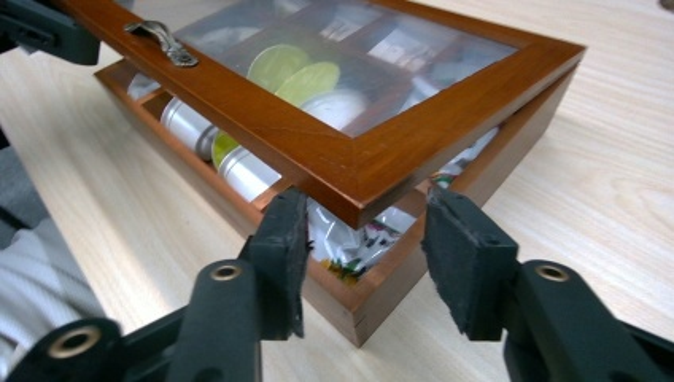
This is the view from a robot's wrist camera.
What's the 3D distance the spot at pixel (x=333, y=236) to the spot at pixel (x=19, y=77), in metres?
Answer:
About 0.410 m.
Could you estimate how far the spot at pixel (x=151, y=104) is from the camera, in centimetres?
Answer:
22.4 cm from the camera.
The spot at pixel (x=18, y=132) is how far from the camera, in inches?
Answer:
Roughly 11.7 in from the viewpoint.
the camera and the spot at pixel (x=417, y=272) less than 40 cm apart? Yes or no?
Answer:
Yes
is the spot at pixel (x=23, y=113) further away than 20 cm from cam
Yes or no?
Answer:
Yes
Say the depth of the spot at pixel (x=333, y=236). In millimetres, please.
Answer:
Its depth is about 160 mm.
